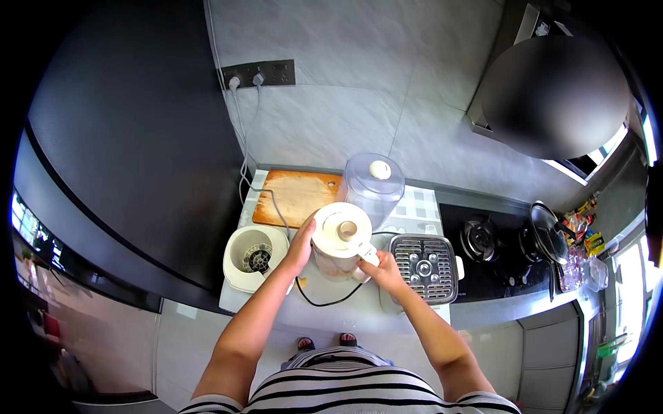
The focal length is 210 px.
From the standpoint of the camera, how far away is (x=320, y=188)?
0.833 m

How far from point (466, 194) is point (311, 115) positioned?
30.32 inches

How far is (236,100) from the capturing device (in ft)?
1.860

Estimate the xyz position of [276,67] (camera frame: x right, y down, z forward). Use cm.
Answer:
(-18.1, -42.7, 49.2)

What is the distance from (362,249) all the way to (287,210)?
0.434 meters

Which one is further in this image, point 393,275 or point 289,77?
point 289,77

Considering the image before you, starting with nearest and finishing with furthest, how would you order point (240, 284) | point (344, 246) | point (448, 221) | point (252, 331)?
point (252, 331) < point (344, 246) < point (240, 284) < point (448, 221)

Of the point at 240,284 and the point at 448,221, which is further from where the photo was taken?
the point at 448,221

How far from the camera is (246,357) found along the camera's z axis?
0.271 meters

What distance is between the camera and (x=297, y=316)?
61.6 cm

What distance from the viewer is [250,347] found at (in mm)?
284

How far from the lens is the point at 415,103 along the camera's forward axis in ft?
1.862

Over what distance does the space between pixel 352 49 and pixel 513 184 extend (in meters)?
0.942

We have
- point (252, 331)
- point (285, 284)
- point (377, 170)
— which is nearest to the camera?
point (252, 331)

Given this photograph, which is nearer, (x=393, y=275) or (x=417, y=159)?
(x=393, y=275)

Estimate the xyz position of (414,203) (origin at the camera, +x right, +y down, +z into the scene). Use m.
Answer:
(0.313, -0.047, 0.847)

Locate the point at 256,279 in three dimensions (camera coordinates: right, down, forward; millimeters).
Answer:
(-216, 171, 512)

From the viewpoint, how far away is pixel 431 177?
84.7 cm

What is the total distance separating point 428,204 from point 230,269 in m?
0.775

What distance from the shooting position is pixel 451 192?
0.900 metres

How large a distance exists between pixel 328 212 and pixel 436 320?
0.331m

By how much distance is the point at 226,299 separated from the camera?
2.049ft

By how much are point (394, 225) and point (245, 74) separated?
2.440 feet
